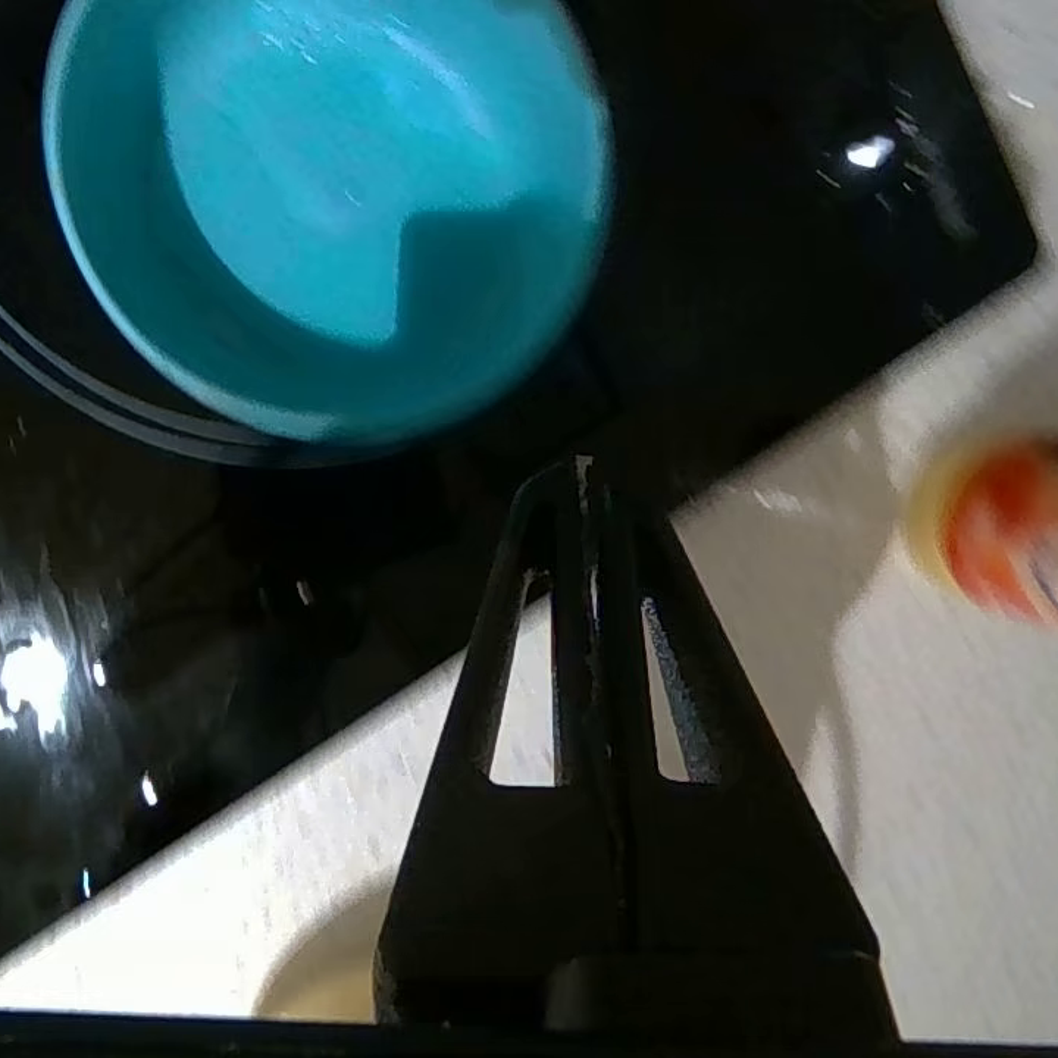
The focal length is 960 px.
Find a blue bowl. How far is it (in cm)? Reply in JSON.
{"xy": [324, 206], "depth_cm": 23.9}
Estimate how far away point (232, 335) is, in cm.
22.9
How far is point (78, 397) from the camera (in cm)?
24.0
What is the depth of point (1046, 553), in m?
0.26
